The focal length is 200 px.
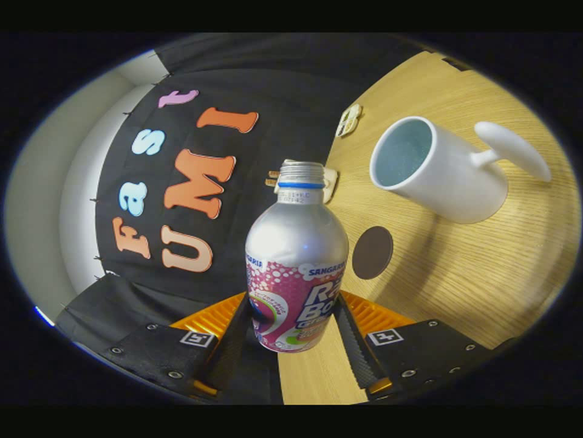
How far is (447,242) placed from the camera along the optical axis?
0.444 feet

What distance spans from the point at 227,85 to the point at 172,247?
3.223 ft

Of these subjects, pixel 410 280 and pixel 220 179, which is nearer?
pixel 410 280

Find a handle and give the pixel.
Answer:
[526, 149]

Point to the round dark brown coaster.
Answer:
(371, 252)

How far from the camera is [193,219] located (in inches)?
34.87

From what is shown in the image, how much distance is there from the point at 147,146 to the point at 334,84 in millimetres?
981

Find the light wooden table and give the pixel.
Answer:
(469, 273)

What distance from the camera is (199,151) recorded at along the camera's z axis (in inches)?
31.25

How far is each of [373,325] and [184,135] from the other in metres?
1.01

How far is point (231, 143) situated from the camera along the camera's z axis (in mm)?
795

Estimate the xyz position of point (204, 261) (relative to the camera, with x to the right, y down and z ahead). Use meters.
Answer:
(-0.455, 0.255, 0.953)

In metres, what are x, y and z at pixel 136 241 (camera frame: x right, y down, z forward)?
(-0.878, 0.134, 0.875)

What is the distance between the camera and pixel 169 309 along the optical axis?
3.019 ft

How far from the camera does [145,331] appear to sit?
62 millimetres

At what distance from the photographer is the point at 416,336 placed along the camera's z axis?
0.06 meters

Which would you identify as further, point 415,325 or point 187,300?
point 187,300

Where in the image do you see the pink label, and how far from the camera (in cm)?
(298, 272), 9.7 cm

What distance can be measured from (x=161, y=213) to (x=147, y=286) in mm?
606

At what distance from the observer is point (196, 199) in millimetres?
861
